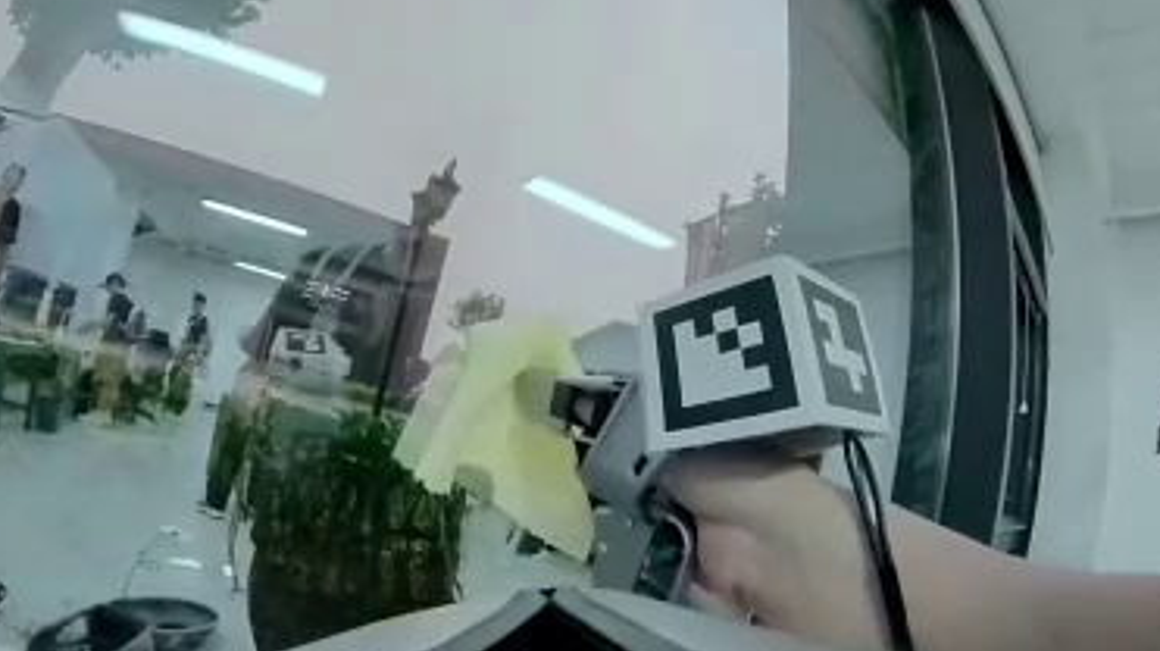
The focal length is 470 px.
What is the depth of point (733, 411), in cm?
15.5
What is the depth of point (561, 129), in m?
0.620
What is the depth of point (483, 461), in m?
0.269
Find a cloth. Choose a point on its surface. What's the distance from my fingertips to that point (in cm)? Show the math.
Where the fingertips would meet: pixel (570, 581), depth ≈ 11.0 cm
Cloth: pixel (508, 430), depth ≈ 27.7 cm
Ahead = object depth − fingertip depth = 27.7 − 11.0 = 16.7 cm
Right of the fingertips ≈ -2.6 cm
Down from the fingertips ≈ -1.4 cm
Straight-line distance = √(ahead² + right² + down²) = √(16.7² + (-2.6)² + (-1.4)²) = 17.0 cm
